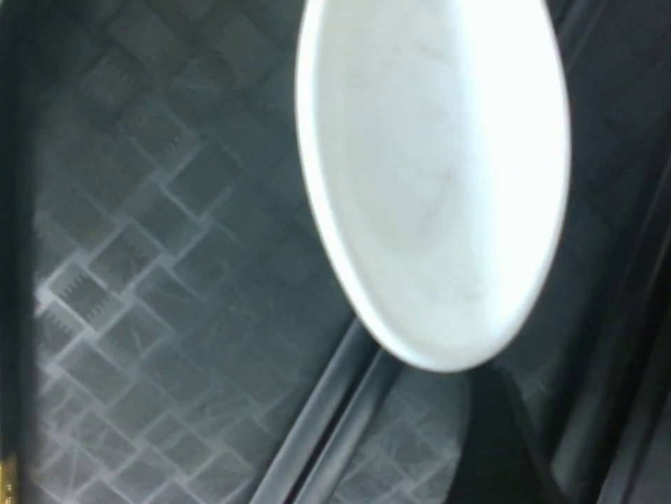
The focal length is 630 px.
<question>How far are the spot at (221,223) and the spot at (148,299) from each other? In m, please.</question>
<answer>0.022 m</answer>
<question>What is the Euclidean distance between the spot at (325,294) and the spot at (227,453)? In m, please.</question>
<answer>0.042 m</answer>
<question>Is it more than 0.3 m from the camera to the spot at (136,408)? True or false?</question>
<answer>false</answer>
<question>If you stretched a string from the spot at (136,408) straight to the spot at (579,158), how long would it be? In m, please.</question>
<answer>0.102 m</answer>
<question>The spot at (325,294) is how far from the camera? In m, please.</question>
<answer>0.125 m</answer>
